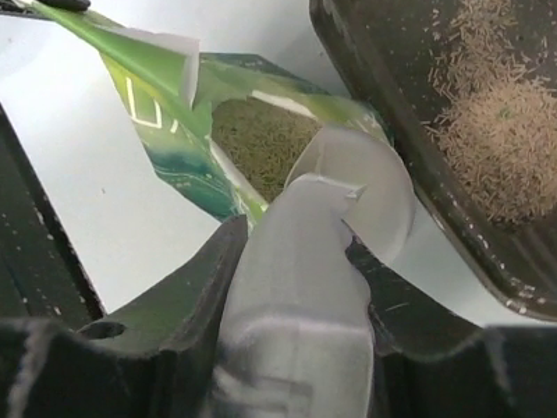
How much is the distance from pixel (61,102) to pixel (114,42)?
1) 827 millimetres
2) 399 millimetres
2
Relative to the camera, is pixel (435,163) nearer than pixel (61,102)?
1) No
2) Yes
2
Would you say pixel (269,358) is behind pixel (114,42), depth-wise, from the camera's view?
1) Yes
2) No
2
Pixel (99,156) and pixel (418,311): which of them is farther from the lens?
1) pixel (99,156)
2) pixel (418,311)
1
